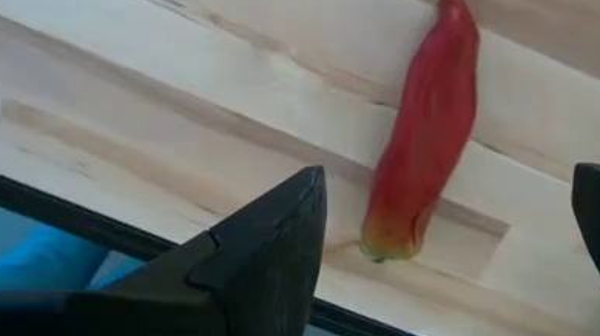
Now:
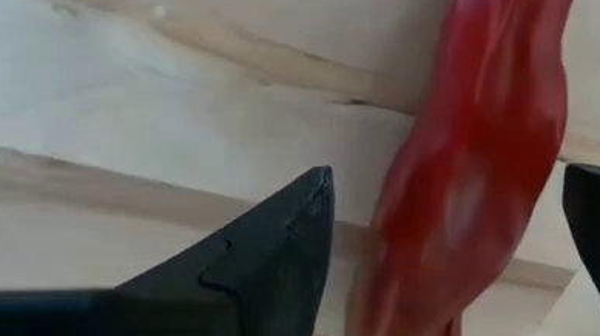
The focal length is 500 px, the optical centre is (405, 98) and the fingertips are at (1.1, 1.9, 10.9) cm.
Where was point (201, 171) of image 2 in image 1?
[303, 130]
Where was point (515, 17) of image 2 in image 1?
[443, 68]
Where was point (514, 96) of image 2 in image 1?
[442, 109]
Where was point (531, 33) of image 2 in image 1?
[451, 79]
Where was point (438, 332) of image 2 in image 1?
[407, 221]
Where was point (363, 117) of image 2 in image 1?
[382, 111]
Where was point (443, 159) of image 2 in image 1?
[407, 137]
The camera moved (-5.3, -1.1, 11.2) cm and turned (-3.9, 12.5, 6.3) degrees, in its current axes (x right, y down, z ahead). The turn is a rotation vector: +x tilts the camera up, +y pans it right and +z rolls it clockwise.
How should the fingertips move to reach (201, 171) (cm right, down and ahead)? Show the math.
Match in image 1: (303, 130)
Lens distortion: small
Without the rotation = (303, 130) rotated by (3.9, -12.5, -6.3) degrees = (185, 115)
Disparity in y = 115 - 171 = -56 px
Pixels from centre = 115 - 98 = 17 px
Depth = (focal length * move down - pixels from centre * move ahead) / disparity = (500 * (-1.1) - 17 * 11.2) / (-56) = (-550 - 190.4) / (-56) = -740.4 / (-56) = 13.2 cm
Right of the camera = (x - centre x) * depth / focal length = (201 - 405) * 13.2 / 500 = -5.4 cm
Down from the camera = (y - centre y) * depth / focal length = (171 - 98) * 13.2 / 500 = 1.9 cm
From the fingertips = (right, down, depth) - fingertips = (-5.4, 1.9, 13.2) - (1.1, 1.9, 10.9) = (-6.5, 0.0, 2.3) cm
If I closed now, would that point be between the fingertips? no
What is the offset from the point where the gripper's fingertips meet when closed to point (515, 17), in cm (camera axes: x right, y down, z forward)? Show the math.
Match in image 1: (443, 68)
Lens distortion: small
Without the rotation = (443, 68) rotated by (3.9, -12.5, -6.3) degrees = (328, 35)
Disparity in x = 328 - 515 = -187 px
Pixels from centre = 328 - 405 = -77 px
Depth = (focal length * move right - pixels from centre * move ahead) / disparity = (500 * (-5.3) - (-77) * 11.2) / (-187) = (-2650 - (-862.4)) / (-187) = -1787.6 / (-187) = 9.6 cm
Right of the camera = (x - centre x) * depth / focal length = (515 - 405) * 9.6 / 500 = 2.1 cm
Down from the camera = (y - centre y) * depth / focal length = (17 - 98) * 9.6 / 500 = -1.6 cm
From the fingertips = (right, down, depth) - fingertips = (2.1, -1.6, 9.6) - (1.1, 1.9, 10.9) = (1.0, -3.5, -1.3) cm
If I closed now, would that point be between the fingertips? no
